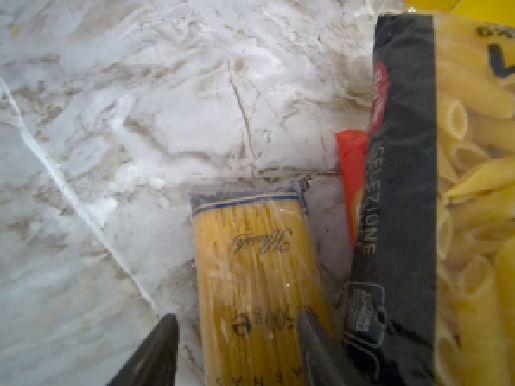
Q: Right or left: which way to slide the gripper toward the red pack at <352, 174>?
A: Right.
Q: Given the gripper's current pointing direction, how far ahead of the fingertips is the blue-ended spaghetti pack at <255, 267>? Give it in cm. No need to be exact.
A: 3 cm.
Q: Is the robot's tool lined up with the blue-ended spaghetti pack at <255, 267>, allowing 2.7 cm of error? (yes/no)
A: Yes.
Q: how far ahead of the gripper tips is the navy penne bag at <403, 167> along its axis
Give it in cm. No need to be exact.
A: 3 cm.
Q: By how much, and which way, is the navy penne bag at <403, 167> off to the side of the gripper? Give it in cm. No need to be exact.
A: Right 7 cm.
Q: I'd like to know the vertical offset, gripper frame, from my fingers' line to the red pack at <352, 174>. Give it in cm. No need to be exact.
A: Up 4 cm.
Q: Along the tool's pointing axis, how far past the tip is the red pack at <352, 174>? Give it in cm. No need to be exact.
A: 8 cm.
